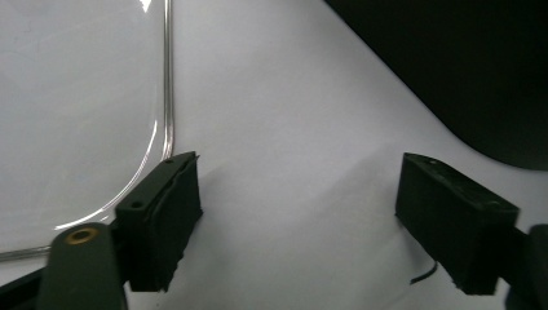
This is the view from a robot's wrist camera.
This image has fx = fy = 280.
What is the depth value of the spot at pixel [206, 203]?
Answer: 10.8 centimeters
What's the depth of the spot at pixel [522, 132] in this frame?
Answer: 9.6 centimeters
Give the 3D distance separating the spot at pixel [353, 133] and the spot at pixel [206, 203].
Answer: 6.7 centimeters
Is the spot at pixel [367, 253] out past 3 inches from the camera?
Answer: Yes
